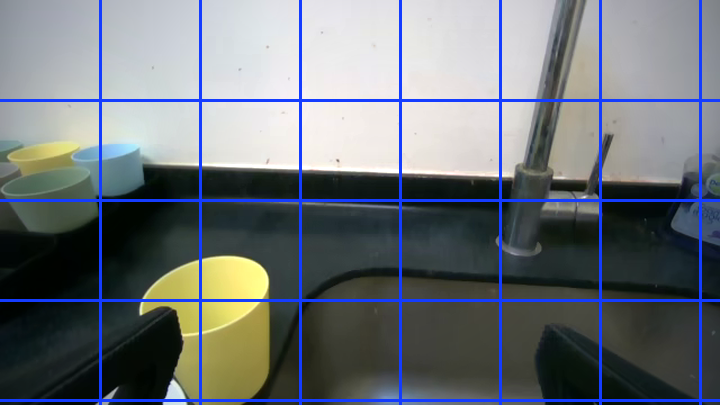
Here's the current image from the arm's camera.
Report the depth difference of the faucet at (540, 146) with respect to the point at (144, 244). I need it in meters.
-0.076

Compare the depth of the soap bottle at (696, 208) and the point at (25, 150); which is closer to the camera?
soap bottle at (696, 208)

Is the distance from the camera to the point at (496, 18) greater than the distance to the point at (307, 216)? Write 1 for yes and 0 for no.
0

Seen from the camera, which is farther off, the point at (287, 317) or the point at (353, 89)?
point at (353, 89)

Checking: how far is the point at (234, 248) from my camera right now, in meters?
0.425

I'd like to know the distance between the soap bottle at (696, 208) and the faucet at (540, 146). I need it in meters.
0.192

